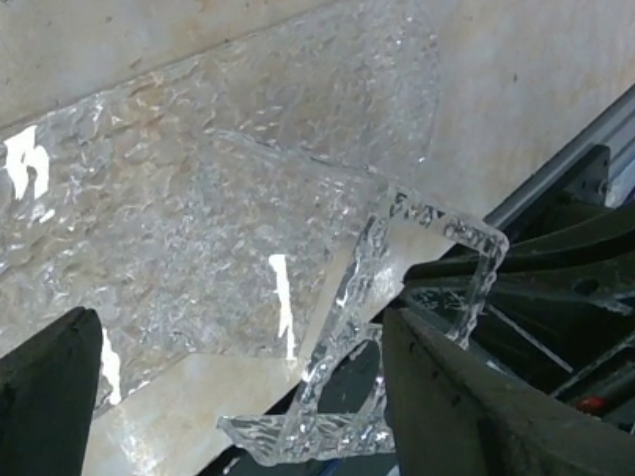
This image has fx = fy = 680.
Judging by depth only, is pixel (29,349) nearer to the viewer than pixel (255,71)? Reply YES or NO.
YES.
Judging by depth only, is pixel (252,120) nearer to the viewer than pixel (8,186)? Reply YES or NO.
NO.
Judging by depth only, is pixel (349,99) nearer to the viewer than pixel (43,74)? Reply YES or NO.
NO.
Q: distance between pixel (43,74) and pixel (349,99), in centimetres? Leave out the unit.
15.6
